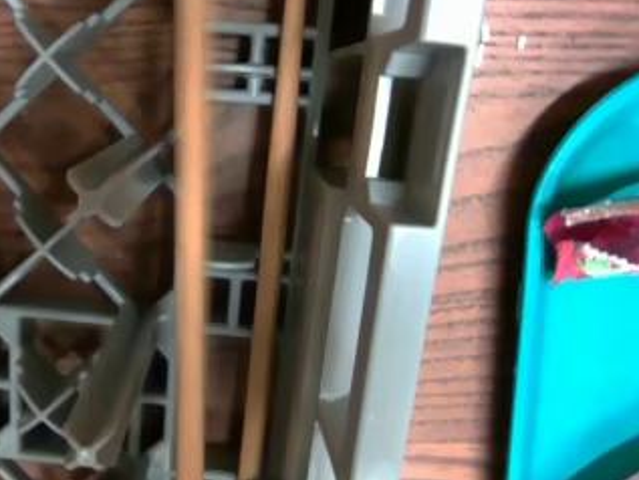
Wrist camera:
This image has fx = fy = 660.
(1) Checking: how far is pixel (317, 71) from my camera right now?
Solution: 18.5 cm
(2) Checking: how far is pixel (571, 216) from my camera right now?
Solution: 19.7 cm
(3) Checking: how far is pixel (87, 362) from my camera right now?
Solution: 20.0 cm
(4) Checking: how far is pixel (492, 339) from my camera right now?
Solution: 23.4 cm
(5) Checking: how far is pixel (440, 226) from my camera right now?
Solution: 11.5 cm
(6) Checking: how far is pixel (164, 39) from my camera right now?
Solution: 19.5 cm
